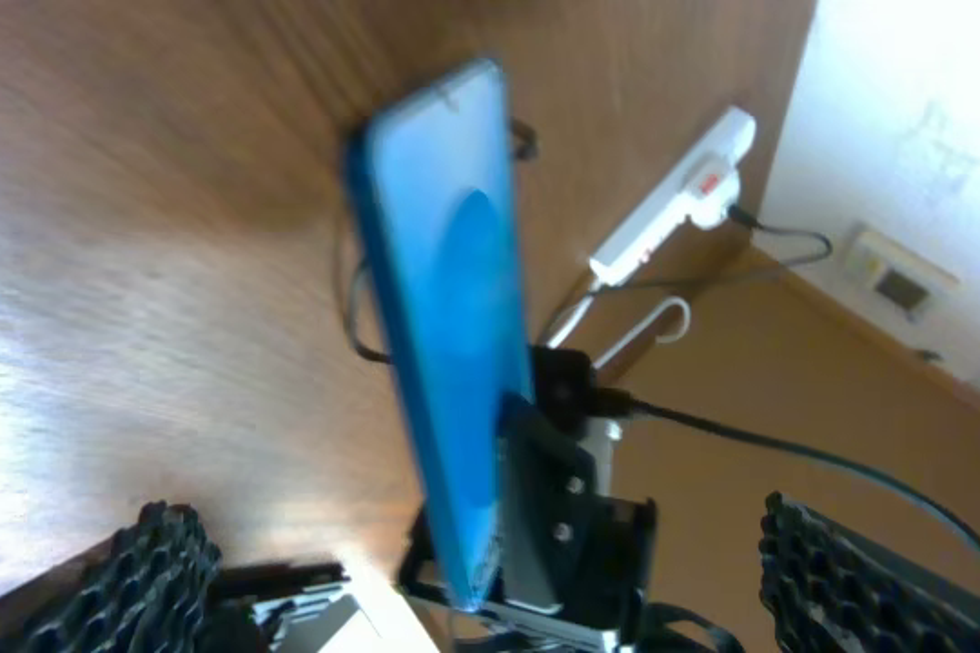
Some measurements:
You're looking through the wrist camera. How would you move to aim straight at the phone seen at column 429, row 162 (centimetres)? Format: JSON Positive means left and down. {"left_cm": 1.2, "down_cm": -4.8}
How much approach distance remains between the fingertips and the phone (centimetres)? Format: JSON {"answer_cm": 6.0}
